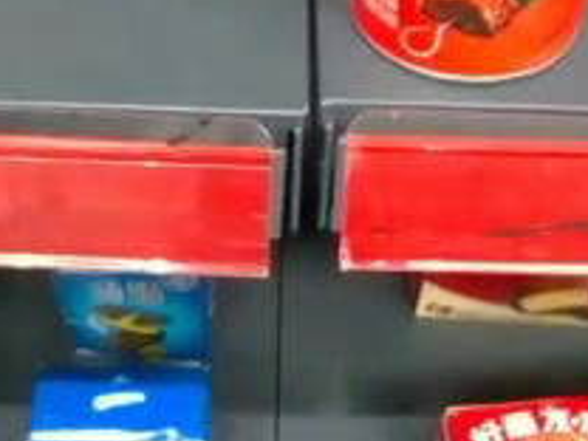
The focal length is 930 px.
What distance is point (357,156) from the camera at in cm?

24.1

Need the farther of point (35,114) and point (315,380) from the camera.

point (315,380)

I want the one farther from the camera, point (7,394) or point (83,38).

point (7,394)

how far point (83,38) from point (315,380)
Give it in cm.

39.9

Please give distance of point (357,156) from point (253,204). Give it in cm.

3.1

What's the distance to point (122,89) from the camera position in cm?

24.7

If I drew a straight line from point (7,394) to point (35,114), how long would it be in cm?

39.8

